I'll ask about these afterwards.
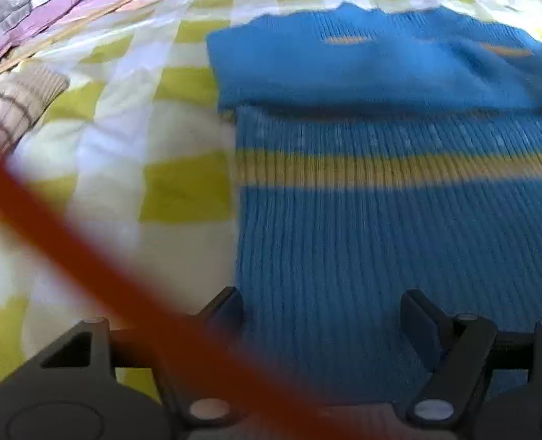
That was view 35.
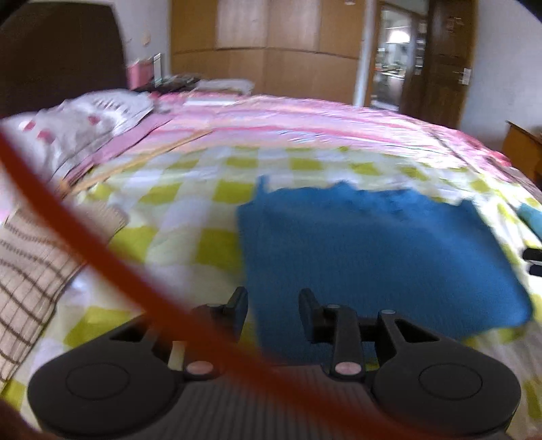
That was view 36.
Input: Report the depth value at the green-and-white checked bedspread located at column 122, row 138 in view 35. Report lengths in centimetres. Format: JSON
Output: {"value_cm": 25.5}
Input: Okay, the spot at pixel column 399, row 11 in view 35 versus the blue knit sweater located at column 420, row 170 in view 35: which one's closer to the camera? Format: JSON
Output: {"value": "blue knit sweater located at column 420, row 170 in view 35"}
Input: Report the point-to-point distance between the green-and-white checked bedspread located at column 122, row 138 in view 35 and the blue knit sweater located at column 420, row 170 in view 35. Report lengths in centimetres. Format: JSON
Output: {"value_cm": 20.1}
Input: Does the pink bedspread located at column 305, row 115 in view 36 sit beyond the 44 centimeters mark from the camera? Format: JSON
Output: {"value": true}
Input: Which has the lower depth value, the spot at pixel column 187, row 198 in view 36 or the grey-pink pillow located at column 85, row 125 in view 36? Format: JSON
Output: {"value": "spot at pixel column 187, row 198 in view 36"}
